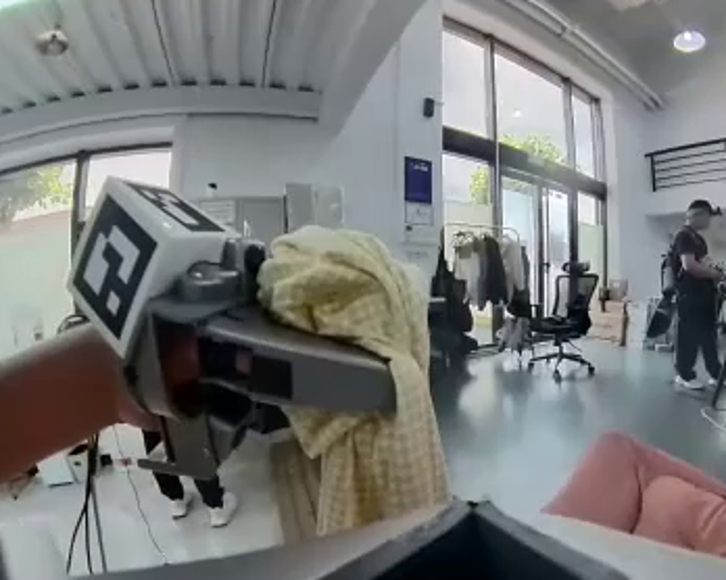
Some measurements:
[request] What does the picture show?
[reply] A gripper with a black-and-white marker cube holds a yellow checked cloth in a large room, with a clothes rack, an office chair and people in the background.
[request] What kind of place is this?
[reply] A bright indoor workspace with tall windows
[request] What is the distance between the camera and the cloth seen at <395, 451>? Give it in m.
[reply] 0.14
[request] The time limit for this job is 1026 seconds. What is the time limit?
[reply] 1026 seconds
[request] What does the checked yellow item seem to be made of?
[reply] It seems to be made of soft woven fabric.
[request] Distance between pixel <533, 163> and pixel <712, 301> please
Give it in m.
[reply] 3.14
[request] how far away is pixel <420, 74> from the cloth seen at <395, 451>
Give it in m.
[reply] 3.99
[request] Can you tell if pixel <599, 255> is more than 8 m away from the camera?
[reply] No
